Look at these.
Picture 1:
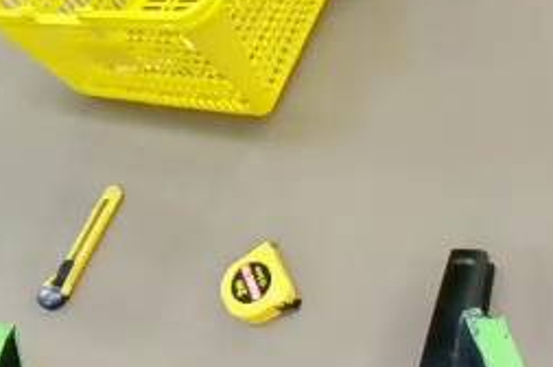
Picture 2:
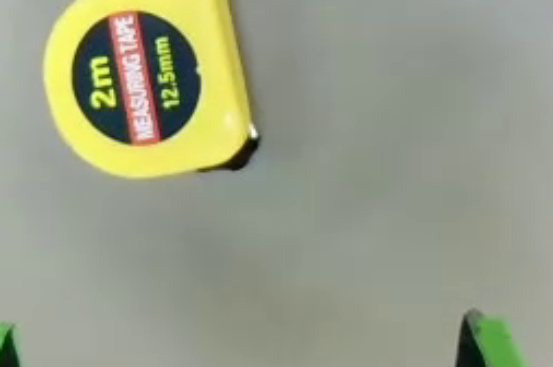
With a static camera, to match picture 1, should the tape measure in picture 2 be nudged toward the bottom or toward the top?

toward the bottom

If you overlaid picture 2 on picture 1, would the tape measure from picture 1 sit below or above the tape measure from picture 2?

below

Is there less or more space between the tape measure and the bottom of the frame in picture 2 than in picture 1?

more

